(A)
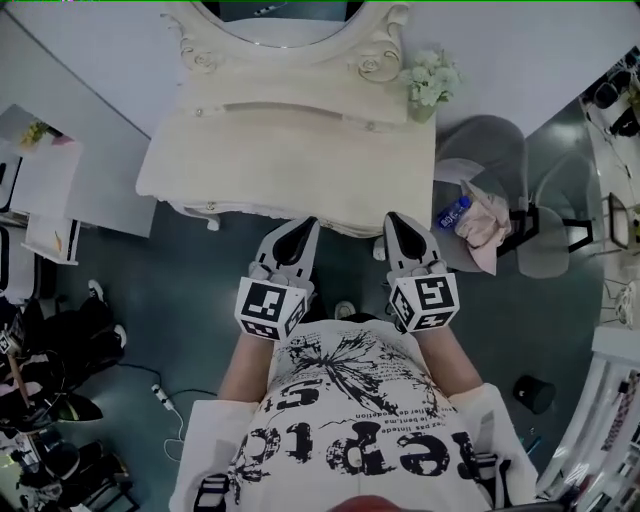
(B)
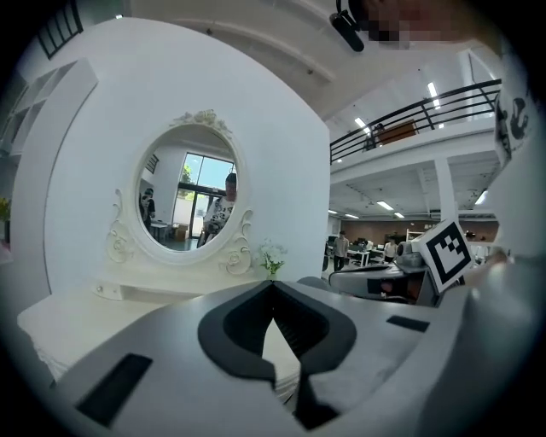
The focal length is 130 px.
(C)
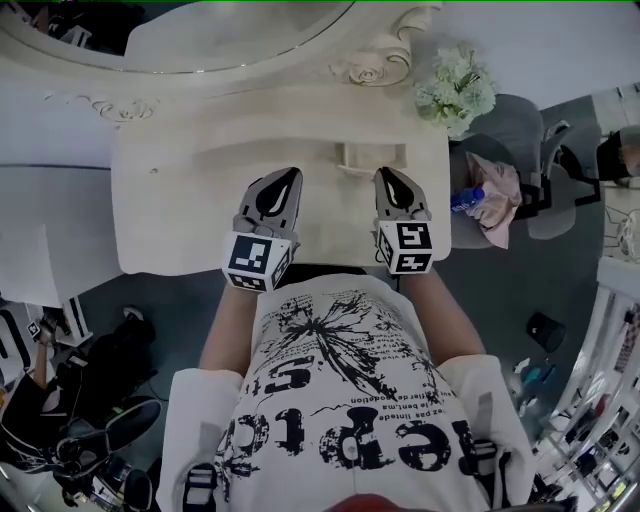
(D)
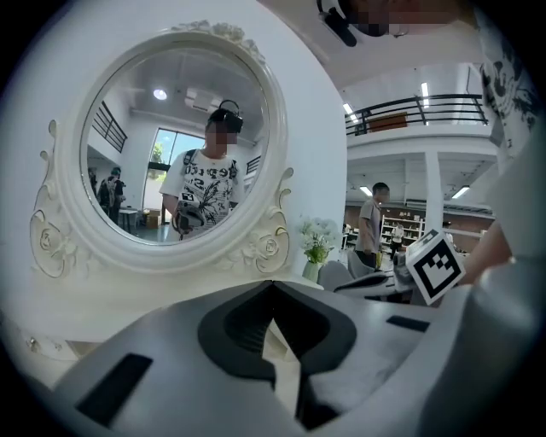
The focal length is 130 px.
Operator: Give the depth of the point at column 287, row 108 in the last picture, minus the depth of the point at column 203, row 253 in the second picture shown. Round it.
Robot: -0.10 m
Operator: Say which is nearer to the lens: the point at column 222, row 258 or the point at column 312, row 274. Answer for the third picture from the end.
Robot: the point at column 222, row 258
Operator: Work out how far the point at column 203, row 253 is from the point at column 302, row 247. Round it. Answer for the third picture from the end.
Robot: 0.50 m
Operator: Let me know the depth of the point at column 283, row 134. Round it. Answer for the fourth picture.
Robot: 0.32 m
